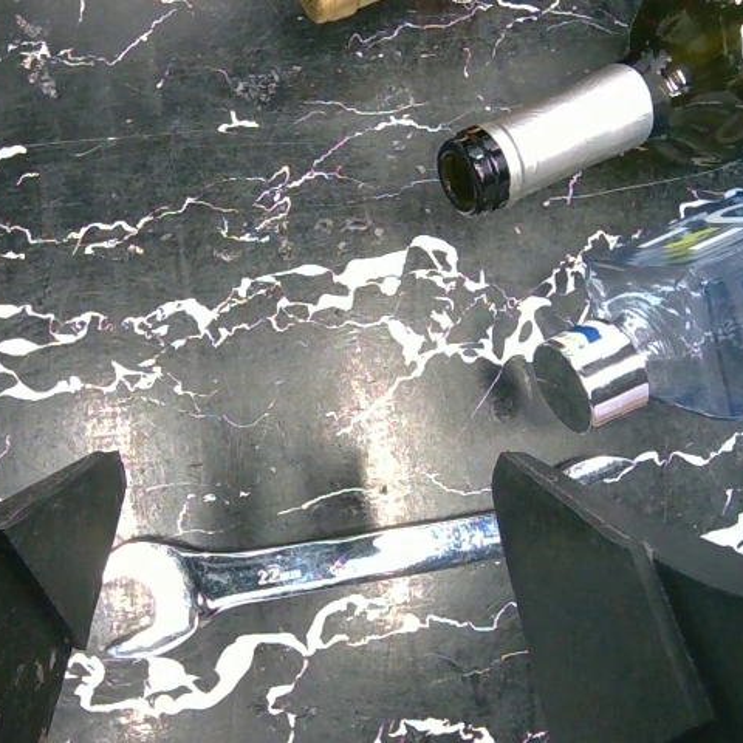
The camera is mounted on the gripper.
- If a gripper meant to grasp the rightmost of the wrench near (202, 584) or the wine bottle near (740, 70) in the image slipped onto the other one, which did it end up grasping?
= the wrench
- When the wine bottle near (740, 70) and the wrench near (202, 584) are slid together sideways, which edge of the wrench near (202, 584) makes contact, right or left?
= right
